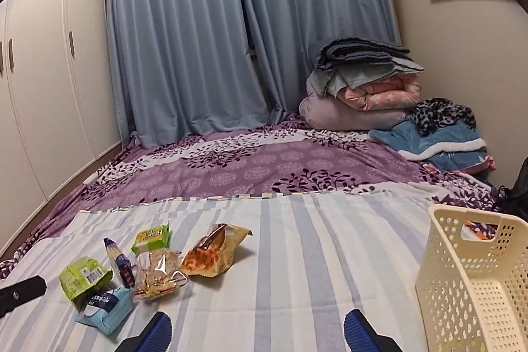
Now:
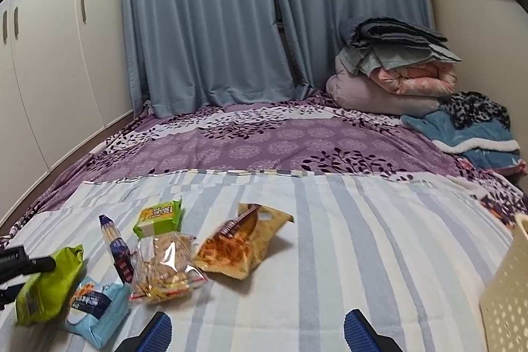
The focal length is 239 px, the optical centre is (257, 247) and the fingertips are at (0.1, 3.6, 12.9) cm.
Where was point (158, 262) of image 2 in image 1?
[153, 269]
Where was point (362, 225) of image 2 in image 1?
[312, 235]
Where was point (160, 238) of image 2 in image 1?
[154, 253]
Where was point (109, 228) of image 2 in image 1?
[113, 248]
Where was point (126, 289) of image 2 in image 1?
[130, 292]
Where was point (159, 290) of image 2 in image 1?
[154, 288]
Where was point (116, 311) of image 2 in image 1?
[122, 307]
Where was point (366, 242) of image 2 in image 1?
[314, 248]
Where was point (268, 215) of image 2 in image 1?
[232, 231]
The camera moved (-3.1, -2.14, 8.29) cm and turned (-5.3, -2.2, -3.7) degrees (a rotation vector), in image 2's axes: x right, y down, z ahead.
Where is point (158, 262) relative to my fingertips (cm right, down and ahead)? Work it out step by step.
Same point in image 1: (153, 269)
Lens distortion: small
Corrected for the turn = (153, 269) rotated by (5.3, 2.2, 3.7) degrees = (164, 240)
Shift in y = 240 - 262 = -22 px
Pixels from centre = 240 - 247 = -7 px
Depth = (focal length * move down - pixels from centre * move ahead) / shift = (239 * (-2.14) - (-7) * 8.29) / (-22) = (-511.46 - (-58.03)) / (-22) = -453.43 / (-22) = 20.6 cm
Right of the camera ~ -9.2 cm
Down from the camera ~ 1.4 cm
Offset = (right, down, depth) - fingertips = (-9.2, 1.4, 20.6) - (0.1, 3.6, 12.9) = (-9.3, -2.2, 7.7) cm
Would closing now pinch that exact spot? no
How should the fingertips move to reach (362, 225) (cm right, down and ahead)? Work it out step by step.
Same point in image 1: (312, 235)
Lens distortion: too large to triangulate
Depth by eye ~ 28.9 cm
Right of the camera ~ 13.6 cm
Down from the camera ~ -2.8 cm
Offset = (right, down, depth) - fingertips = (13.6, -2.8, 28.9) - (0.1, 3.6, 12.9) = (13.5, -6.4, 16.0) cm
Would closing now pinch that exact spot? no
